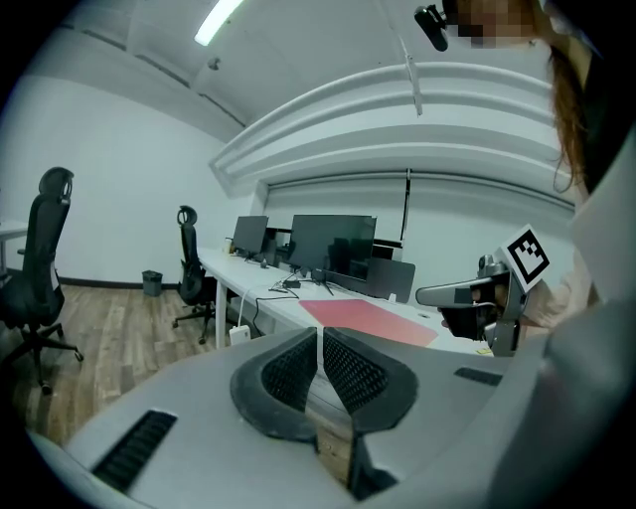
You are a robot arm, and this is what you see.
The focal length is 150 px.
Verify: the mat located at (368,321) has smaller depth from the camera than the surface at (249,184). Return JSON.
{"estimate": true}
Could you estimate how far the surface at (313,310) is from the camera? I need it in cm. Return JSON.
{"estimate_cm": 55.4}
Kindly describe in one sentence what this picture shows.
The picture shows a wide-angle view over a gripper's dark jaws of an office with a white desk, monitors, black chairs and a pink mat, with a person and a second gripper device bearing a square marker at the right.
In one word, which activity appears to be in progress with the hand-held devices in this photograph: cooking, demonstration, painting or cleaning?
Demonstration
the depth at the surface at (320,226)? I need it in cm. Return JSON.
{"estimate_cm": 97.6}
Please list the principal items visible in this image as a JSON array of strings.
["office chairs", "desk", "monitors", "pink mat", "waste bin", "gripper jaws", "gripper device with a black-and-white square marker", "person", "ceiling light", "wood-look floor"]
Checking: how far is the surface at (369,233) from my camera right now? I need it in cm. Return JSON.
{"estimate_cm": 79.0}
